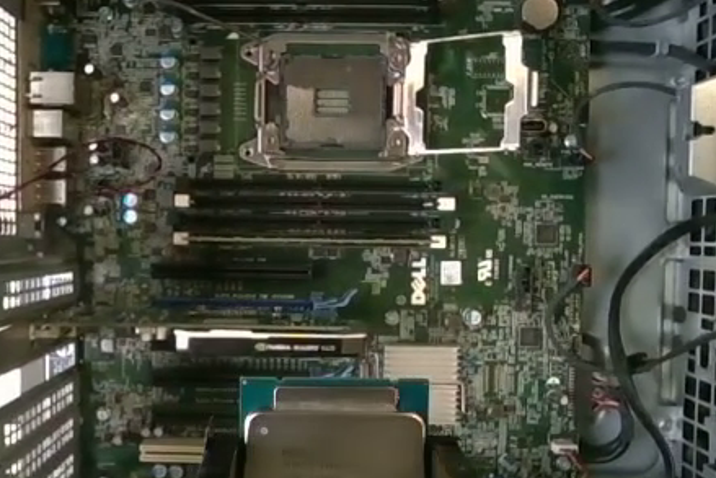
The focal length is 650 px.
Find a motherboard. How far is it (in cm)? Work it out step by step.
Location: (327, 132)
Edge pixels: (67, 218), (583, 218)
Apparent span = 583 - 67 = 516 px
Actual span ≈ 29.2 cm
Distance = focal length × actual span / apparent span = 650 × 29.2 / 516 = 36.8 cm
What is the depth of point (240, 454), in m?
0.15
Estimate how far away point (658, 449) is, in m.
0.37
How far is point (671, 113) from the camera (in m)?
0.37
